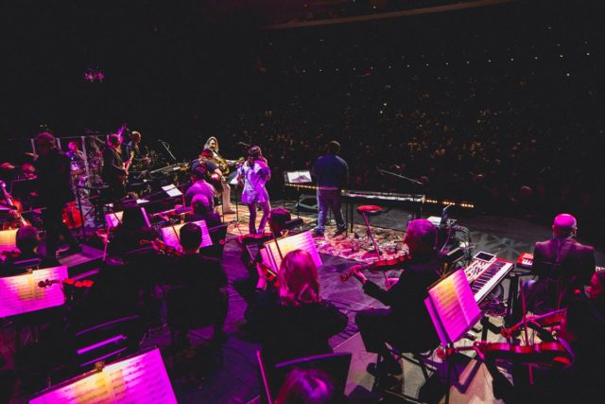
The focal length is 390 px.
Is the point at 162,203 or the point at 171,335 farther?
the point at 162,203

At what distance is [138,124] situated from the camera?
1520 centimetres

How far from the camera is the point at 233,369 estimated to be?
3.76 m

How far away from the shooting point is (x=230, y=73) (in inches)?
539

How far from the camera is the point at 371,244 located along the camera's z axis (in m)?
7.24

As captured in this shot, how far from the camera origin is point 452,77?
10.1 m

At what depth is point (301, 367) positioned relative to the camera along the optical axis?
1.95m

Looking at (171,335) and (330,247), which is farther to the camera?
(330,247)

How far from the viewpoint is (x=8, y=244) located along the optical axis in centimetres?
469

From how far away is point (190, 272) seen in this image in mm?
3619

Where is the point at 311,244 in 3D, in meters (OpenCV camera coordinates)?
(0.10, 0.47, 4.24)

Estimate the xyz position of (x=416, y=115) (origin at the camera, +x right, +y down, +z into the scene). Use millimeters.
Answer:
(3131, -2364, 10594)

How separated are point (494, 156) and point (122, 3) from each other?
9.66 metres

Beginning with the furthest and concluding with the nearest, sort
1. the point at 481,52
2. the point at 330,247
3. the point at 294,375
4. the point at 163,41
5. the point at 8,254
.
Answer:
the point at 163,41
the point at 481,52
the point at 330,247
the point at 8,254
the point at 294,375

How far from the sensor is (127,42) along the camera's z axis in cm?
1106

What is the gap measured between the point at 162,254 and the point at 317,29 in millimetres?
9510

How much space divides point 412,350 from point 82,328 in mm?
2705

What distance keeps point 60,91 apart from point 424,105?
40.7 ft

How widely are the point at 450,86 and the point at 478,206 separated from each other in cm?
321

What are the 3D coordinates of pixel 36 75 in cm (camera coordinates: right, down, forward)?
(-867, -413, 1256)

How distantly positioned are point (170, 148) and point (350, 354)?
14.7 meters

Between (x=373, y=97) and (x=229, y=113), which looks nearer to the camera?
(x=373, y=97)

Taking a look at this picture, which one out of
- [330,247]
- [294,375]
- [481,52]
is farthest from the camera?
[481,52]
